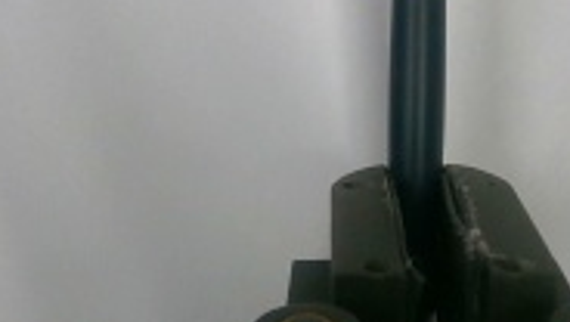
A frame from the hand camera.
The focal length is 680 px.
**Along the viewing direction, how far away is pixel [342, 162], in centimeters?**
The camera is 11.9 cm from pixel [342, 162].

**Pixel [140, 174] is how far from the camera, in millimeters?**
125 mm or so.

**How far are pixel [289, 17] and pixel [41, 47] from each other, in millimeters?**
I get 44 mm.

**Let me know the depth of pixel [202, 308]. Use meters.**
About 0.122 m from the camera.

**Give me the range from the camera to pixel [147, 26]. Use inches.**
Somewhere near 4.9 in.

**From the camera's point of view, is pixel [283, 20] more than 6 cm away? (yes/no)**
yes

